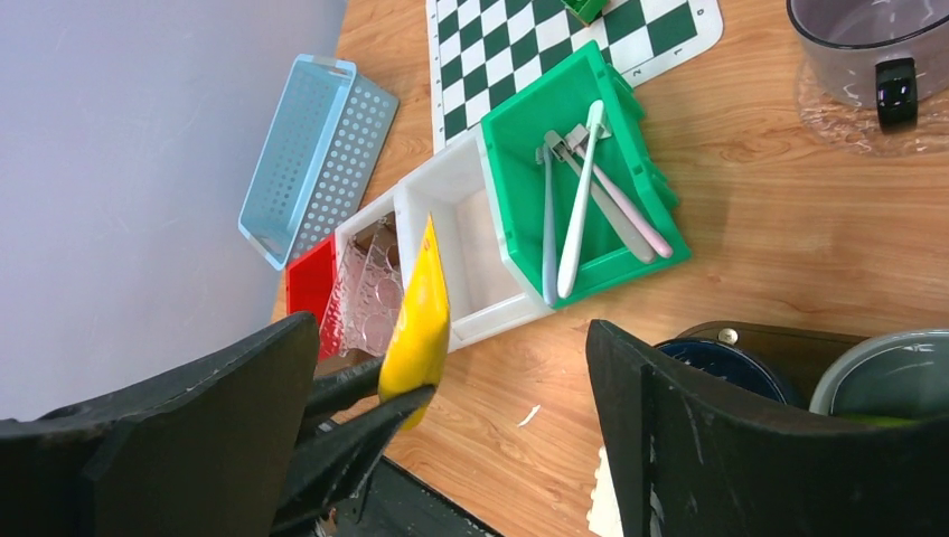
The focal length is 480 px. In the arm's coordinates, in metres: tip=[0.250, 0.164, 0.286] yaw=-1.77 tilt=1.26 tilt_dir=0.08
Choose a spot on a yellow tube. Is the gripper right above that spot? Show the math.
Yellow tube: pixel (413, 364)
Going straight down, the gripper lands at: (715, 367)
Offset right in the picture ≈ -0.060 m
Offset up in the picture ≈ -0.007 m
Picture right, in the arm's axes = (cos(yaw), sin(yaw)) = (cos(-1.77), sin(-1.77)) = (-0.198, -0.980)
Picture up, in the arm's axes = (-sin(yaw), cos(yaw)) = (0.980, -0.198)
Move = offset right × picture right + offset up × picture up = -0.060 × (-0.198, -0.980) + (-0.007) × (0.980, -0.198) = (0.005, 0.060) m
Target = tip + move = (0.250, 0.164) + (0.005, 0.060) = (0.255, 0.224) m
Length of the move = √(0.005² + 0.060²) = 0.060 m
Lined up (within 0.02 m)? 0.060 ≥ 0.02, so no
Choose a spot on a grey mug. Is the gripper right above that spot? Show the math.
Grey mug: pixel (888, 47)
Going straight down, the gripper lands at: (715, 367)
Offset right in the picture ≈ 0.125 m
Offset up in the picture ≈ 0.147 m
Picture right, in the arm's axes = (cos(yaw), sin(yaw)) = (cos(-1.77), sin(-1.77)) = (-0.198, -0.980)
Picture up, in the arm's axes = (-sin(yaw), cos(yaw)) = (0.980, -0.198)
Move = offset right × picture right + offset up × picture up = 0.125 × (-0.198, -0.980) + 0.147 × (0.980, -0.198) = (0.119, -0.152) m
Target = tip + move = (0.250, 0.164) + (0.119, -0.152) = (0.369, 0.012) m
Length of the move = √(0.119² + (-0.152)²) = 0.193 m
Lined up (within 0.02 m)? 0.193 ≥ 0.02, so no
